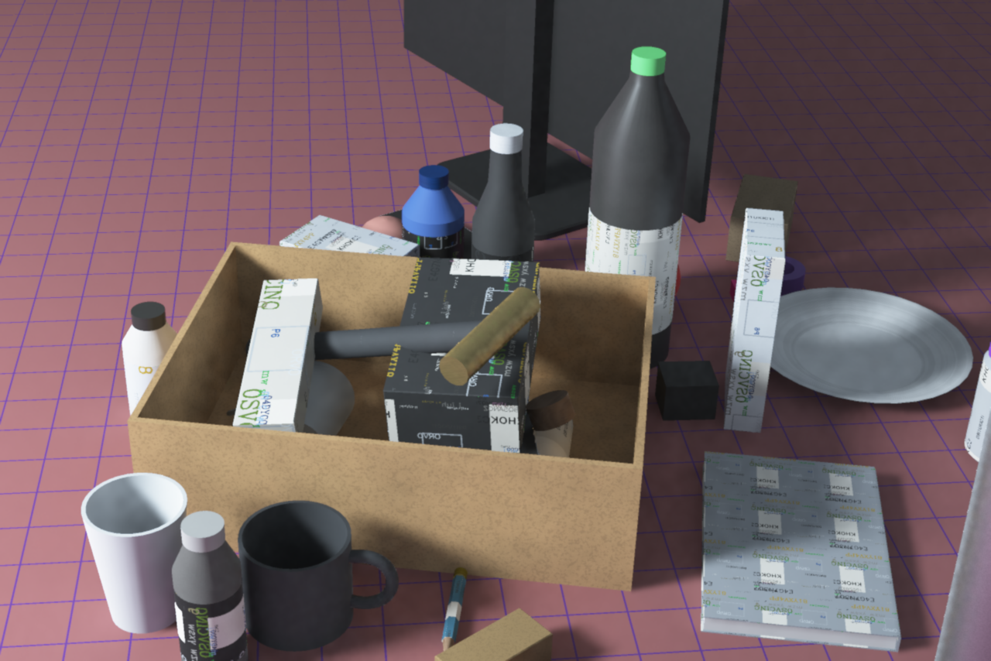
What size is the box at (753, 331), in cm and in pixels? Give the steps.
Physical size ≈ 20.2 cm
Edges: (741, 430), (768, 210)
Apparent size = √((768 - 741)² + (430 - 210)²) = 222 px
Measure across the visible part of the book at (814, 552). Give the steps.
Physical size ≈ 15.0 cm
Edges: (702, 542), (888, 559)
Apparent size = √((888 - 702)² + (559 - 542)²) = 187 px
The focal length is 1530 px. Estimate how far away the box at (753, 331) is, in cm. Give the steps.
Depth = focal length · physical size / apparent size = 1530 · 20.2 / 222 = 139.2 cm
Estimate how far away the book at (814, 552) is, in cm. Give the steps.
Depth = focal length · physical size / apparent size = 1530 · 15.0 / 187 = 122.7 cm
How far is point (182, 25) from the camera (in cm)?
227.2
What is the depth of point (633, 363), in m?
1.453
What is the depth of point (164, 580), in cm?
113.8
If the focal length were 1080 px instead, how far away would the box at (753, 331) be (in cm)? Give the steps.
Depth = focal length · physical size / apparent size = 1080 · 20.2 / 222 = 98.3 cm
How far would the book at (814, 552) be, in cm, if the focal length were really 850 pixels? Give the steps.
Depth = focal length · physical size / apparent size = 850 · 15.0 / 187 = 68.2 cm
